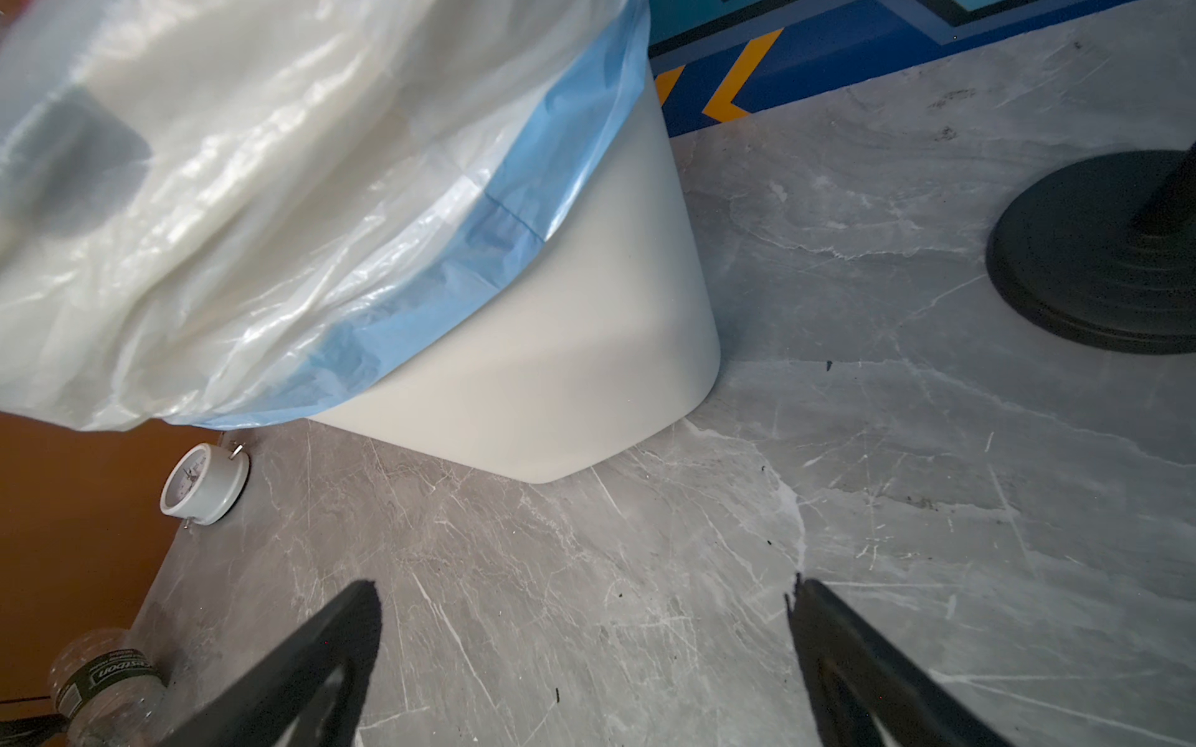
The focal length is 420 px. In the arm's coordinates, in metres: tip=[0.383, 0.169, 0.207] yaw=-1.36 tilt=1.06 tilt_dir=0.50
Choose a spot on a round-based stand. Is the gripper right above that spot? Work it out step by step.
Round-based stand: at (1065, 276)
Spot straight below the gripper: (728, 609)
Error right in the image ~ 0.205 m
Error up in the image ~ 0.143 m
Image right, in the arm's axes = (cos(yaw), sin(yaw)) = (cos(-1.36), sin(-1.36)) = (0.209, -0.978)
Image up, in the arm's axes = (-sin(yaw), cos(yaw)) = (0.978, 0.209)
Move = error right * image right + error up * image up = 0.205 * (0.209, -0.978) + 0.143 * (0.978, 0.209) = (0.183, -0.171) m
Target = tip + move = (0.383, 0.169) + (0.183, -0.171) = (0.566, -0.002) m
Distance to move = sqrt(0.183**2 + (-0.171)**2) = 0.250 m
Lined up (within 0.02 m)? 0.250 >= 0.02, so no
